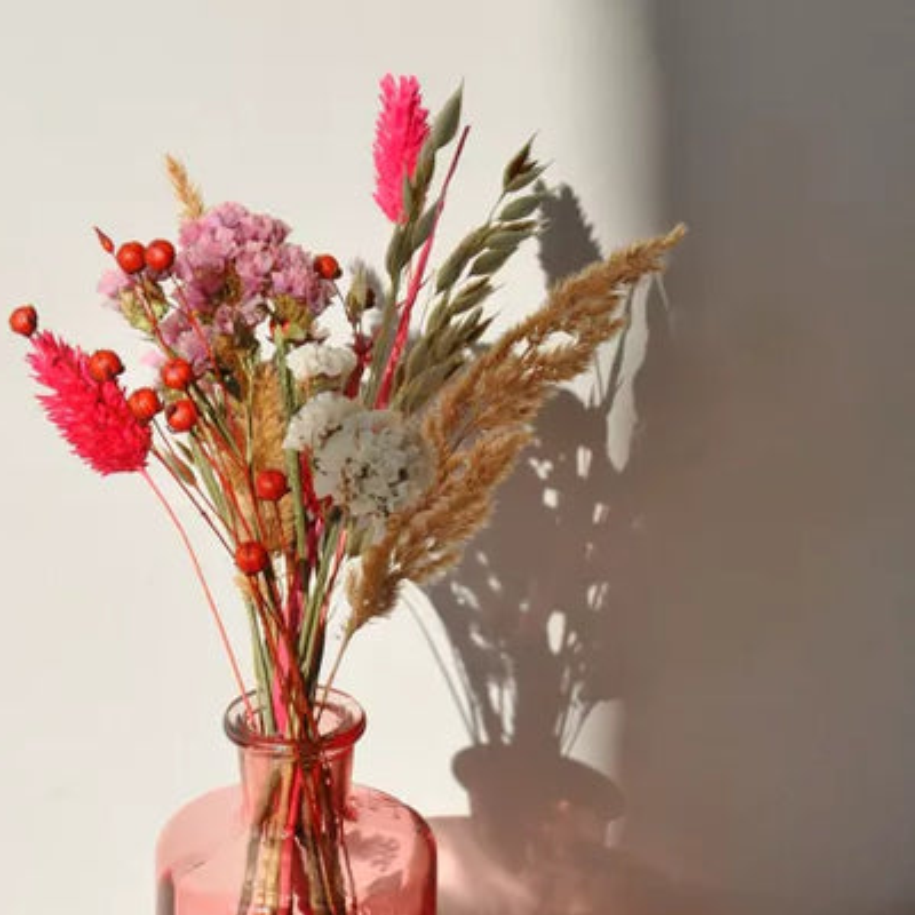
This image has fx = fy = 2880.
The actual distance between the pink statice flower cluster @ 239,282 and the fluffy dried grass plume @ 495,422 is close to 7.0 centimetres.
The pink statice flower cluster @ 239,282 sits 62.4 centimetres from the camera.
